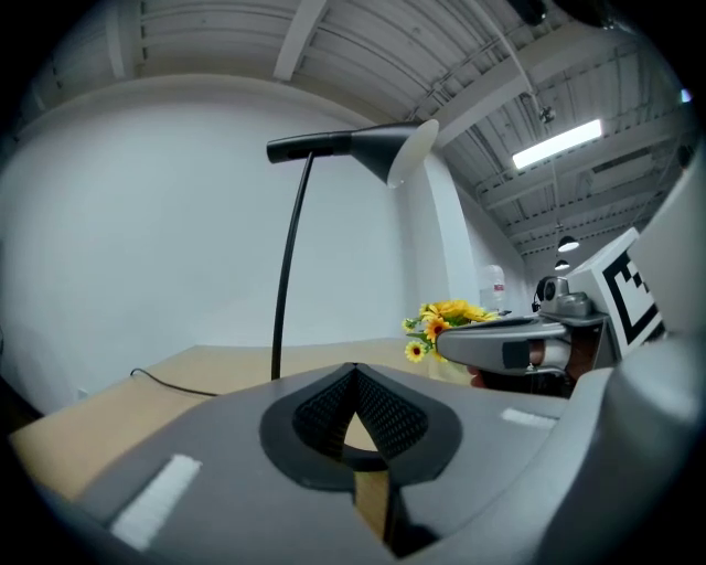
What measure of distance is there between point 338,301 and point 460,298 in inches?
33.92

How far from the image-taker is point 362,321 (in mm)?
916

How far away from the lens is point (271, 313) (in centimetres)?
68.8

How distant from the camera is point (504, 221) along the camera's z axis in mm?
3330

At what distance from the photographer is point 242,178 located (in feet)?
2.32

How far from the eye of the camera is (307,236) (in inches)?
33.26

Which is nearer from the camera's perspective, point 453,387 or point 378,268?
point 453,387

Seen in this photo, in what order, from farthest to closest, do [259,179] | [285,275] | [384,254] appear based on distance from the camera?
[384,254], [259,179], [285,275]

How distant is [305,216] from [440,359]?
88.6 cm

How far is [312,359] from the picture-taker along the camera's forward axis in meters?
0.49

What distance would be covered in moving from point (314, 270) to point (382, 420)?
2.629ft

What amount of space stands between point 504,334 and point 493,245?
3754 mm

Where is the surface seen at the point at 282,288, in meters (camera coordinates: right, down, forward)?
(-0.089, 0.009, 0.201)

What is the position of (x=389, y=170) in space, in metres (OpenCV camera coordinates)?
(0.057, -0.173, 0.228)

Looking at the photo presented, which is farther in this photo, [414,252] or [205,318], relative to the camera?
[414,252]

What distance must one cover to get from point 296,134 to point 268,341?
1.34 metres

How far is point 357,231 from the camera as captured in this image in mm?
1024

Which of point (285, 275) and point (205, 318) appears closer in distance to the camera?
point (285, 275)

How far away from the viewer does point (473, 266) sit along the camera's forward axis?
1.29 m

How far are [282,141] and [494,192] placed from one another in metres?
3.97

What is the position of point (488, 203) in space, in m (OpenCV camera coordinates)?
(2.683, -1.551, 2.611)

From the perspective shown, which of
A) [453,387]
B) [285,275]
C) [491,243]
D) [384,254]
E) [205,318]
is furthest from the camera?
[491,243]

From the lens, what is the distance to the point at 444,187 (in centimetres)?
135.6
